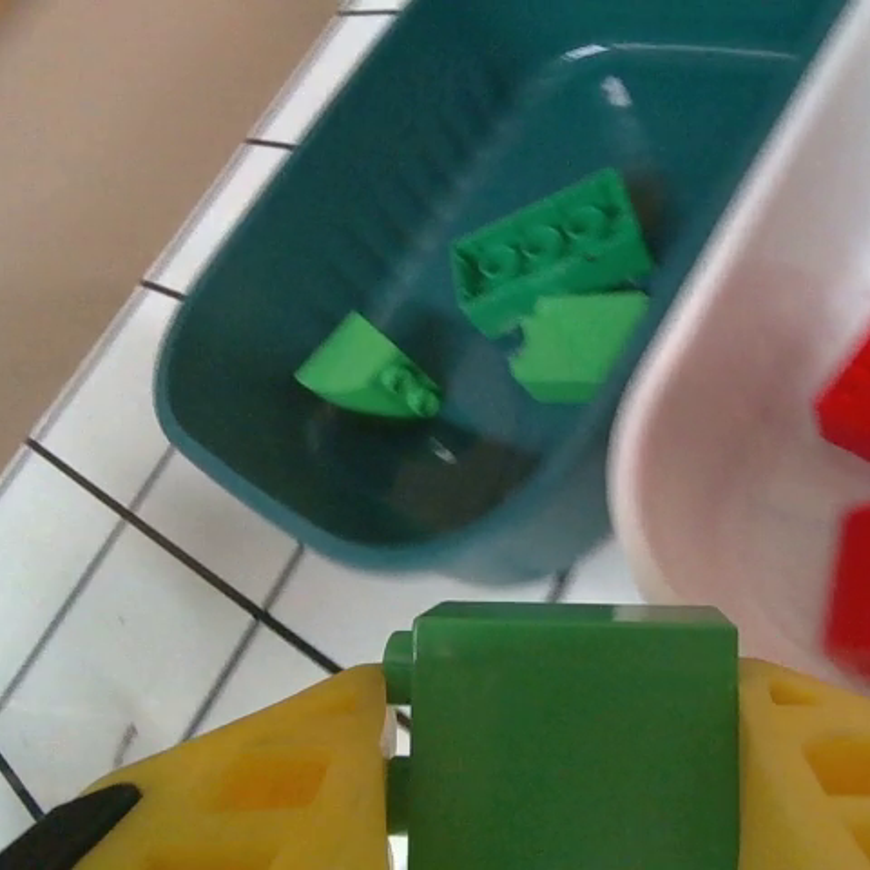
Could you tell me whether the green face brick located at (359, 372) would fit into a gap 5 centimeters wide? Answer: yep
Kindly provide the distance between the green face brick located at (359, 372) and the green lego located at (573, 725). I need it in cm. Leave out the unit. Answer: 18
Seen from the camera, which is farther off, the green lego located at (573, 725) or the green face brick located at (359, 372)? Answer: green face brick
